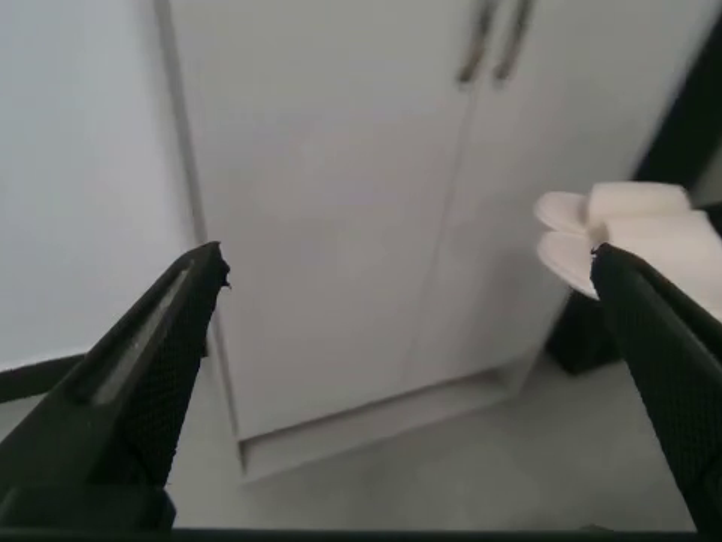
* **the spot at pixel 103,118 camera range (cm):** 63.4
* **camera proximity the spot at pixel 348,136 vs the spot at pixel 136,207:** spot at pixel 348,136
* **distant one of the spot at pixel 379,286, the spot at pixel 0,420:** spot at pixel 0,420
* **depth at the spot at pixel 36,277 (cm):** 73.9
